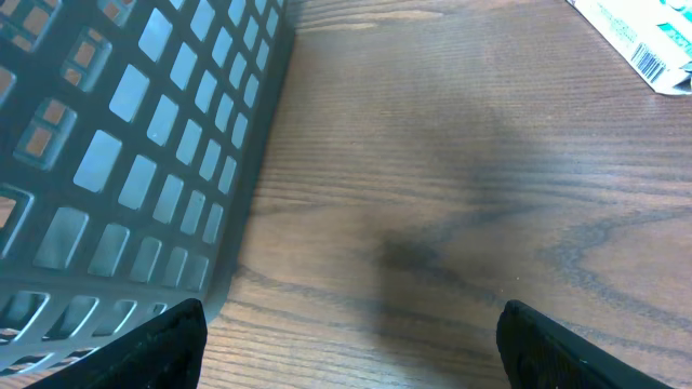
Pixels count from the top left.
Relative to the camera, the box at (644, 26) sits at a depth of twenty-three centimetres.
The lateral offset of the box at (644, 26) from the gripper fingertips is nineteen centimetres right.
